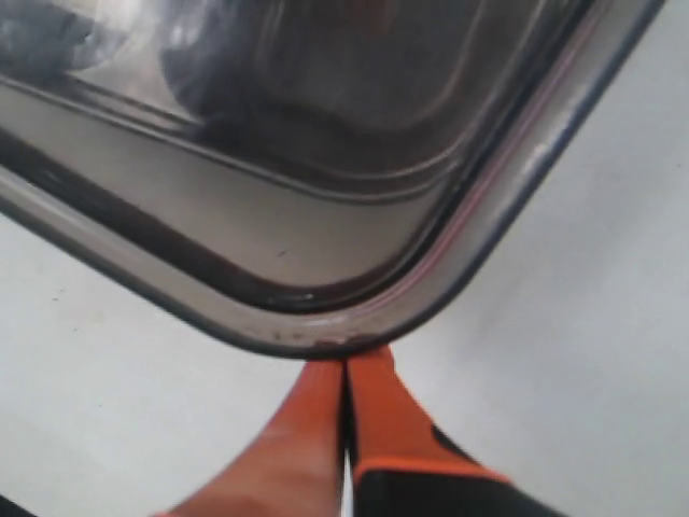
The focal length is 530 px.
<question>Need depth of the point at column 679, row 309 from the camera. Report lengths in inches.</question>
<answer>about 6.6 in</answer>
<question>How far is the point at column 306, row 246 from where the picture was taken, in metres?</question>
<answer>about 0.187 m</answer>
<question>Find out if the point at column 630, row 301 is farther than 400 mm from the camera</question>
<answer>no</answer>
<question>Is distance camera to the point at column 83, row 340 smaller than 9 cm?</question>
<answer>no</answer>
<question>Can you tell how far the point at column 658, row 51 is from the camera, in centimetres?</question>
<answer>about 15.4 cm</answer>
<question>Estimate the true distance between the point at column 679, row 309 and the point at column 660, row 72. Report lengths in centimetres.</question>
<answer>about 7.3 cm</answer>
